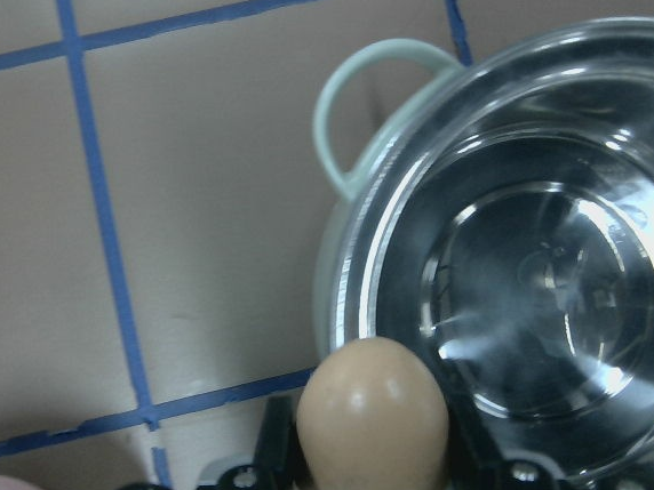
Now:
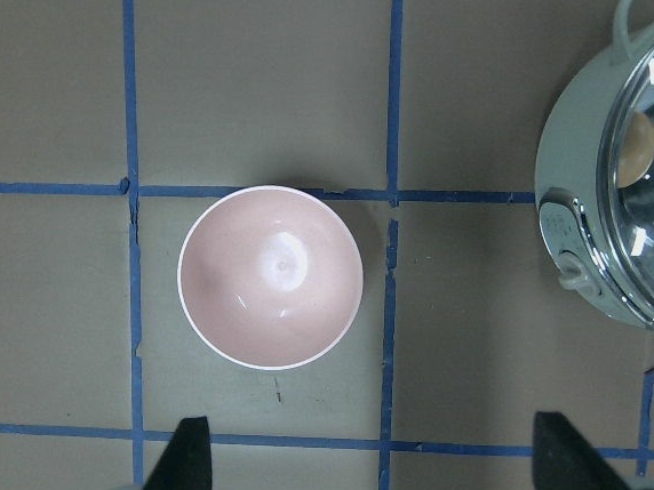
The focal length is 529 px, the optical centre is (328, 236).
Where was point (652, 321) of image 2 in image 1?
out of view
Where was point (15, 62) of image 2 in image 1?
out of view
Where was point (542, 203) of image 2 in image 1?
hidden
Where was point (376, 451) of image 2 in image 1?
out of view
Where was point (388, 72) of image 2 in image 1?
[100, 248]
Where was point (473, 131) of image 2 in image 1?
[237, 300]
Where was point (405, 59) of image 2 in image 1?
[119, 227]
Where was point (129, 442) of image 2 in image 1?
out of view
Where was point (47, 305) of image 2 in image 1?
out of view
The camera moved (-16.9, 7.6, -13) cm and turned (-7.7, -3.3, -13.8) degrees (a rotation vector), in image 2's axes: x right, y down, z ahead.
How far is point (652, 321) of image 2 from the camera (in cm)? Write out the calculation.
Match in image 1: out of view, so can't triangulate
Depth ≈ 37.1 cm
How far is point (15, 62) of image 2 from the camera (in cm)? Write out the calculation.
Match in image 1: out of view, so can't triangulate
Depth ≈ 48.2 cm
